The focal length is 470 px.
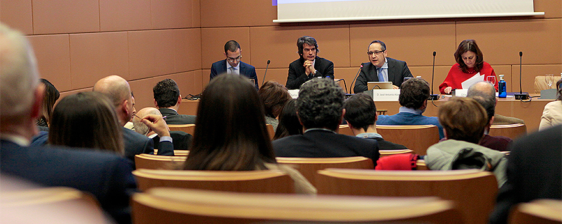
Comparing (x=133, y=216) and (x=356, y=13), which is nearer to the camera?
(x=133, y=216)

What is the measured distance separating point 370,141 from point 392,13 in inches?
217

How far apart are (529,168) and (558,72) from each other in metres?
6.73

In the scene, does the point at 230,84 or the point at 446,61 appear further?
the point at 446,61

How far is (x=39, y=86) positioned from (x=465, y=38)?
6968mm

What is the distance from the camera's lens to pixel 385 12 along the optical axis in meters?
7.23

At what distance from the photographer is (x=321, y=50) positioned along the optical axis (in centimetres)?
766

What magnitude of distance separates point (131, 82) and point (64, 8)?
1.44 meters

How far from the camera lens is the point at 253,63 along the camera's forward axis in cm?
793

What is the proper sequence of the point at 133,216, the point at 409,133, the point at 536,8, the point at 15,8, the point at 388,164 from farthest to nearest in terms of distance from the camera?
the point at 536,8 > the point at 15,8 > the point at 409,133 > the point at 388,164 > the point at 133,216

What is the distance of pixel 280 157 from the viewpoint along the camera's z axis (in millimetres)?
2074

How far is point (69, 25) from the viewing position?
4.97 m

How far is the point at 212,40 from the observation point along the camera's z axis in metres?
8.02

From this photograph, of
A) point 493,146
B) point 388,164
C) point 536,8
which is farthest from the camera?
point 536,8

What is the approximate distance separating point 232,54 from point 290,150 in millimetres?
4408

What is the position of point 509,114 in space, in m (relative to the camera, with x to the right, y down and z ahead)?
(2.29, 0.03, 4.75)

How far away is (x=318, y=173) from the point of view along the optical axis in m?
1.45

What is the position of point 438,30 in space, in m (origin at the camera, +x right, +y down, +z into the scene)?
(2.41, -1.24, 7.25)

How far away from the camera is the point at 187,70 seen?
7.70 metres

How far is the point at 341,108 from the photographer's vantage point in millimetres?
2205

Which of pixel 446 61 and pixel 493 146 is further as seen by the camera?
pixel 446 61

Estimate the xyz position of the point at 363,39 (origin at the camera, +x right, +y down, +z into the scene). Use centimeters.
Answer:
(130, -115, 750)

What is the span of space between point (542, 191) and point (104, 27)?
206 inches
